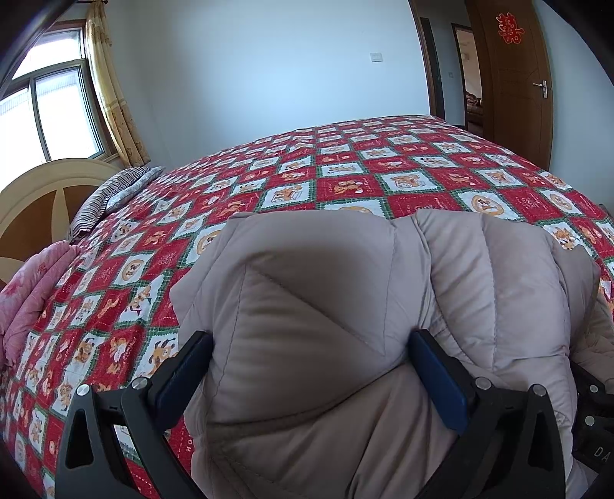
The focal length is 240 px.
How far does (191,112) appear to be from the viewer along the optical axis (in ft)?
5.116

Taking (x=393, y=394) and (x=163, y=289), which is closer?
(x=393, y=394)

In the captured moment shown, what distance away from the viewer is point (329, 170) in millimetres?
421

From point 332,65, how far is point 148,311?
202.3cm

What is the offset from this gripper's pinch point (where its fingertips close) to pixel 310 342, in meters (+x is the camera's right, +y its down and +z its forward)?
(0.001, -0.001, -0.031)

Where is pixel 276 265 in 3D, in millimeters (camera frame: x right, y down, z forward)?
(-16, 0, 116)

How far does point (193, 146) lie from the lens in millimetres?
1764

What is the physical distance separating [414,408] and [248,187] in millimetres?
466

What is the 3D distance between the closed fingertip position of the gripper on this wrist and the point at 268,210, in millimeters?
236

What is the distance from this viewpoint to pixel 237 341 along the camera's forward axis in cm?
10.1

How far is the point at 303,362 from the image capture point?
0.313 ft

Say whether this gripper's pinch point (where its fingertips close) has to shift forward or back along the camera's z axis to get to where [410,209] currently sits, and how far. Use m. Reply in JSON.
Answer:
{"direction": "forward", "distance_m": 0.135}

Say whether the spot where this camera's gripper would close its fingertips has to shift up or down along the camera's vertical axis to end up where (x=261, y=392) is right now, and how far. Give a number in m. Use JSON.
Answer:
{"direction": "down", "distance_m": 0.020}

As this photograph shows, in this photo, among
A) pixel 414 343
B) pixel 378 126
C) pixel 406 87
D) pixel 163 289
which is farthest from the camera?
pixel 406 87

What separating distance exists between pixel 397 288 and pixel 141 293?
0.305 m

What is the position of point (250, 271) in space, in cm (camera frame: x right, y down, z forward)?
(-2.9, 0.3, 11.6)

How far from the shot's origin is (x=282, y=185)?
40.0cm

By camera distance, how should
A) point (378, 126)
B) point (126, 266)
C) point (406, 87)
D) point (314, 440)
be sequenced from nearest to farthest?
point (314, 440), point (126, 266), point (378, 126), point (406, 87)

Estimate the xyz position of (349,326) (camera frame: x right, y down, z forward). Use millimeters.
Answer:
(18, 29, 105)

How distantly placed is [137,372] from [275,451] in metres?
0.183

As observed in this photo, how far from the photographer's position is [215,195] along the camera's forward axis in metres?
0.480

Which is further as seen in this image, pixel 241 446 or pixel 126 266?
pixel 126 266

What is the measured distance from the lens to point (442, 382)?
71 millimetres

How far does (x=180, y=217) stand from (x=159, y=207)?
0.192 meters

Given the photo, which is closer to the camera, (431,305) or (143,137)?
(431,305)

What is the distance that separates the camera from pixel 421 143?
0.476 metres

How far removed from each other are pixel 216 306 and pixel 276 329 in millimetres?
36
